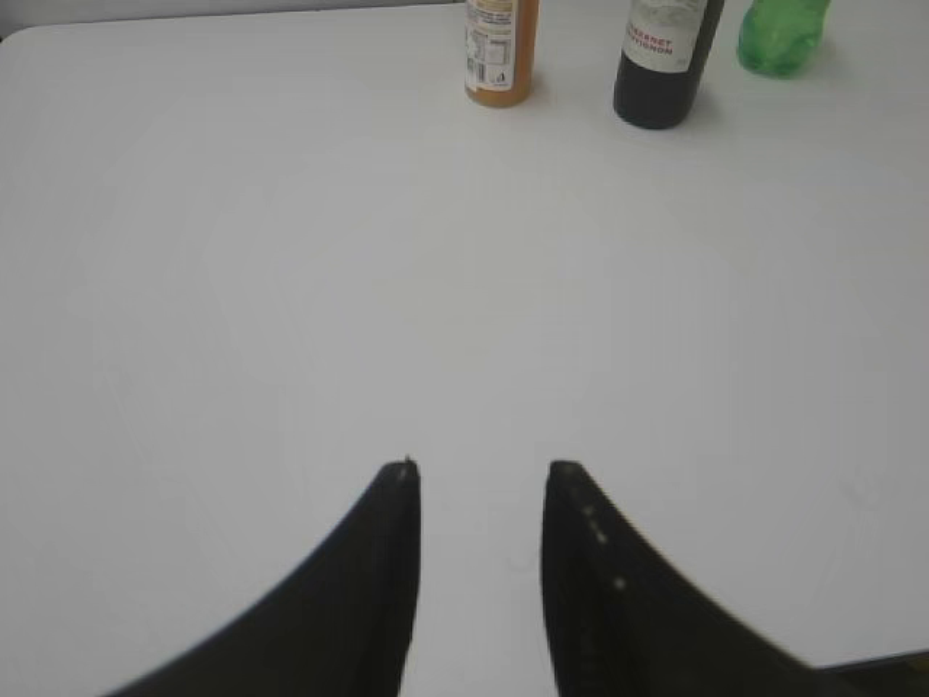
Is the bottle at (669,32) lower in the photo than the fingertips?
no
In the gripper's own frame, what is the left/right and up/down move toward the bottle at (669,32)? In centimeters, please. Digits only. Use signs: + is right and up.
+11.5, +8.8
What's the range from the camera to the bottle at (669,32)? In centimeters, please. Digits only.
42.5
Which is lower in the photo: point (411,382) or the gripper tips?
the gripper tips
